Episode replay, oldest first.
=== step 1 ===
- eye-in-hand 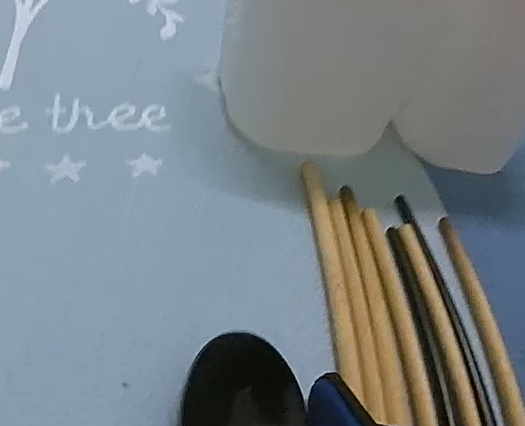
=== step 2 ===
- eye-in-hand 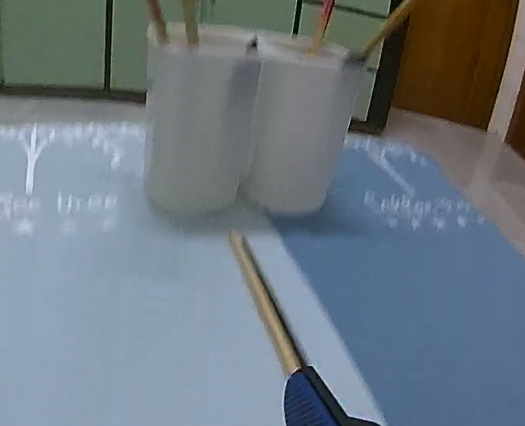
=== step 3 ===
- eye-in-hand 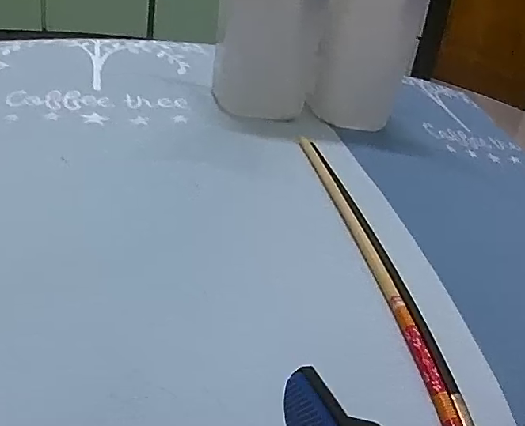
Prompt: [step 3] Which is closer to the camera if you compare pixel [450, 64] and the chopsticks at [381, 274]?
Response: chopsticks at [381, 274]

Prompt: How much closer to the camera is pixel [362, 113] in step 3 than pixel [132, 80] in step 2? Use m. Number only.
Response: 1.536

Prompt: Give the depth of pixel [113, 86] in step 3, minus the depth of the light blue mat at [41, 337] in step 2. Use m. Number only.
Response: 0.125

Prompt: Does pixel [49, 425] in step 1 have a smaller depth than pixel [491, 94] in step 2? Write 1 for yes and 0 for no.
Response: 1

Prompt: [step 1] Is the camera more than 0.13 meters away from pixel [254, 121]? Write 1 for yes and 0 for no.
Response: 1

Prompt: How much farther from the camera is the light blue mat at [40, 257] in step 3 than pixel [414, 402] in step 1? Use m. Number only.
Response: 0.064

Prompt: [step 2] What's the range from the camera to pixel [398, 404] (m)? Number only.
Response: 0.241

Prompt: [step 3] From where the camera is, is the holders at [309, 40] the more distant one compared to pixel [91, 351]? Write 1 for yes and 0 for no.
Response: 1

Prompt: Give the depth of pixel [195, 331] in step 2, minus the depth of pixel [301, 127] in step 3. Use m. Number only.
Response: -0.104

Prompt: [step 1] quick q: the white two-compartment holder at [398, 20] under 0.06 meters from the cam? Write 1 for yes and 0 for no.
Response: 0

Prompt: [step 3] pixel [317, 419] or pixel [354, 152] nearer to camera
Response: pixel [317, 419]

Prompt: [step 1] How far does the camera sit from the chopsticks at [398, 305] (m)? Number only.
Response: 0.150

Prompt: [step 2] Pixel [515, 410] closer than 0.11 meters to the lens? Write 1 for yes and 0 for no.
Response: 0

